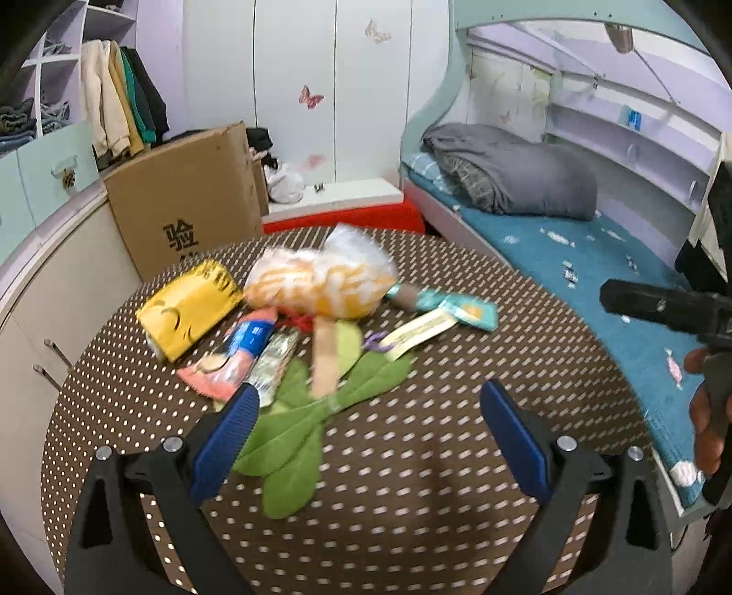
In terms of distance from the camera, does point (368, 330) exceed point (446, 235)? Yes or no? no
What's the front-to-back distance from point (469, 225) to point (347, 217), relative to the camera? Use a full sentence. The depth of point (347, 217) minus the depth of point (469, 225) comes out to 20.7cm.
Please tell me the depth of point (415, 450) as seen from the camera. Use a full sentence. From the lens, point (415, 450) is about 15.3cm away.
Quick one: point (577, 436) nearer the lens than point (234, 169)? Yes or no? yes
